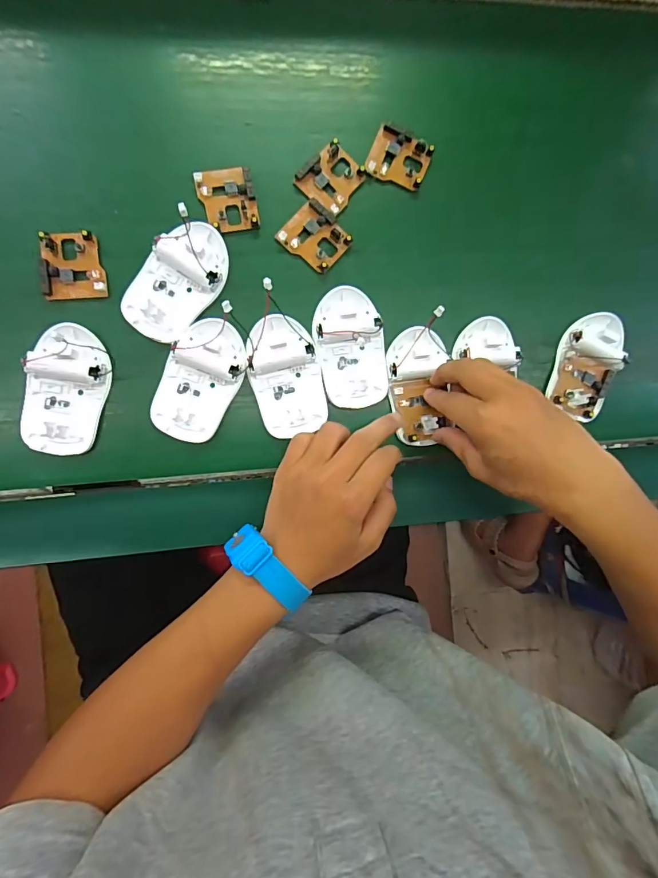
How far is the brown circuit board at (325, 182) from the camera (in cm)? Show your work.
Edge pixels: (308, 199), (352, 158)
Real span ≈ 4.9 cm
Span in the image = √((352 - 308)² + (199 - 158)²) = 60 px
Focal length ≈ 430 px
Distance = focal length × real span / span in the image = 430 × 4.9 / 60 = 35.1 cm
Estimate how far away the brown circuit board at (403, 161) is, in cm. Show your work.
Edge pixels: (371, 147), (427, 171)
Real span ≈ 5.1 cm
Span in the image = √((427 - 371)² + (171 - 147)²) = 61 px
Distance = focal length × real span / span in the image = 430 × 5.1 / 61 = 36.0 cm
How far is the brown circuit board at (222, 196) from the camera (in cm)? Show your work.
Edge pixels: (219, 169), (233, 233)
Real span ≈ 5.2 cm
Span in the image = √((233 - 219)² + (233 - 169)²) = 66 px
Distance = focal length × real span / span in the image = 430 × 5.2 / 66 = 33.9 cm
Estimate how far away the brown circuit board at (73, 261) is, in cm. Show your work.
Edge pixels: (40, 272), (106, 272)
Real span ≈ 5.0 cm
Span in the image = 106 - 40 = 66 px
Distance = focal length × real span / span in the image = 430 × 5.0 / 66 = 32.6 cm
